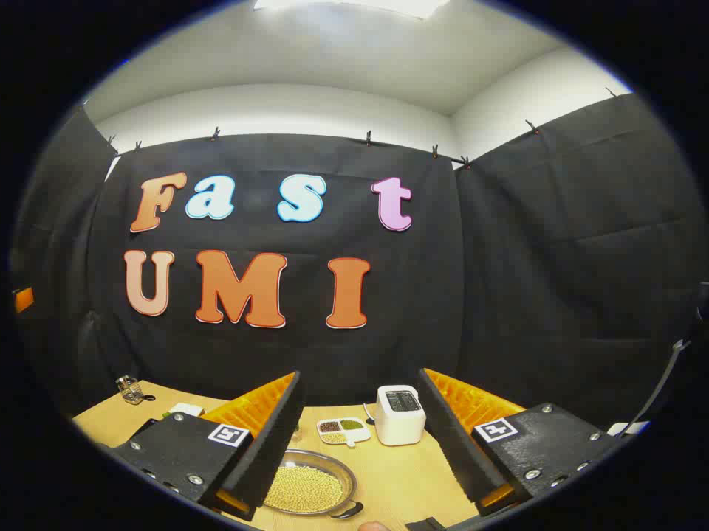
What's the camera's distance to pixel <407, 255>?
Approx. 38.4 inches.
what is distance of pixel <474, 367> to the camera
Approx. 33.1 inches.
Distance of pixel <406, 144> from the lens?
Approx. 74.7 inches.
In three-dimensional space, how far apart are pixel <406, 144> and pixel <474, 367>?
Approx. 81.6 inches.
